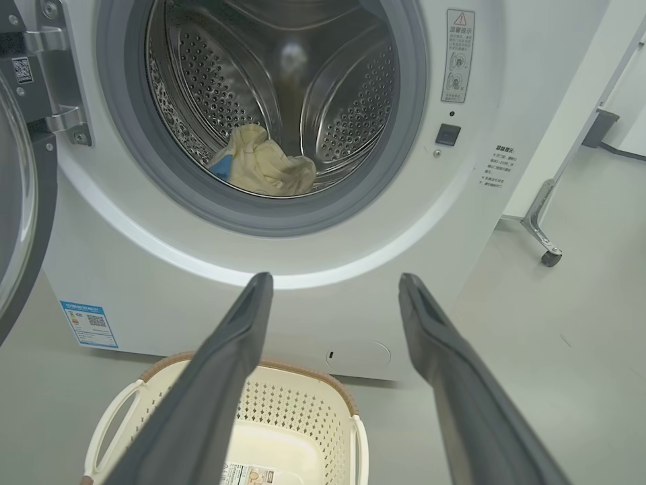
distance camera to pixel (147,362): 60.0cm
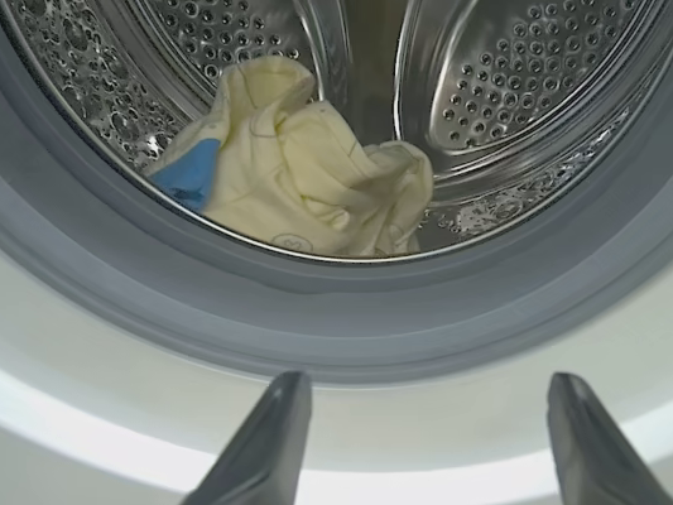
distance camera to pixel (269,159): 37.5cm
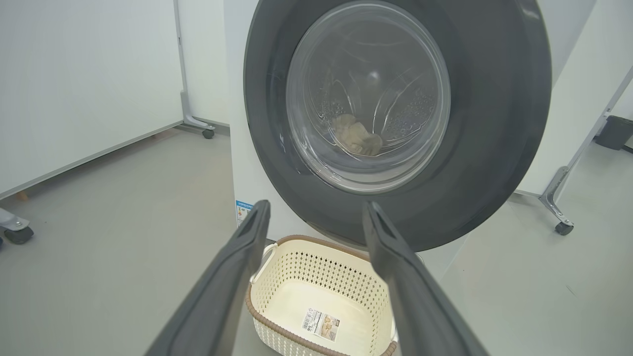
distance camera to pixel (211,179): 104.3cm
